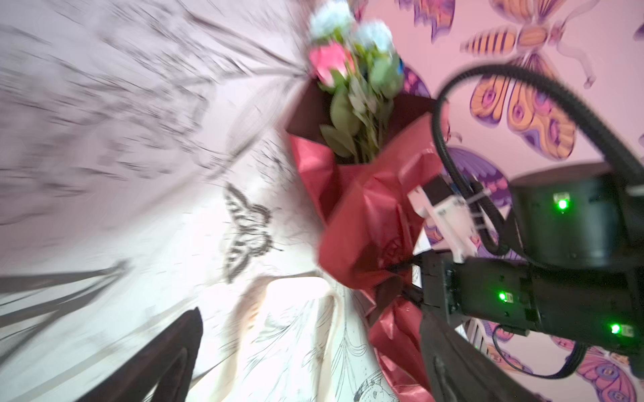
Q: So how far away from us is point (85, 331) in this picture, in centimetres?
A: approx. 15.0 centimetres
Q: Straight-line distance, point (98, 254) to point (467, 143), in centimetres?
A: approx. 54.7 centimetres
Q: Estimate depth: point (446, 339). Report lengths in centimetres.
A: approx. 7.3 centimetres
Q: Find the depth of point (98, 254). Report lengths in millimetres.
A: approx. 163 millimetres
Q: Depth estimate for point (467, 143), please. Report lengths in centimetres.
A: approx. 43.3 centimetres
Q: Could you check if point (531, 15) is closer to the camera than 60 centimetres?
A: yes
